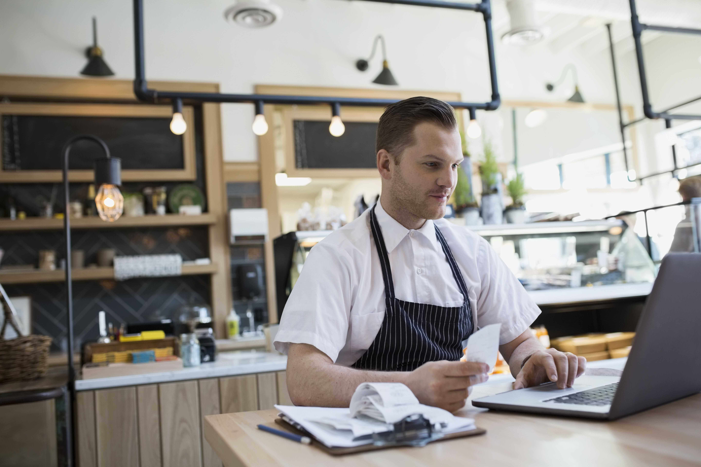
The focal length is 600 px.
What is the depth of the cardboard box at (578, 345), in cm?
330.5
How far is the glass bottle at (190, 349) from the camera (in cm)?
273.6
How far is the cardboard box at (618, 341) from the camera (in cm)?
333.2
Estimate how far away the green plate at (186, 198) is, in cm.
512.9
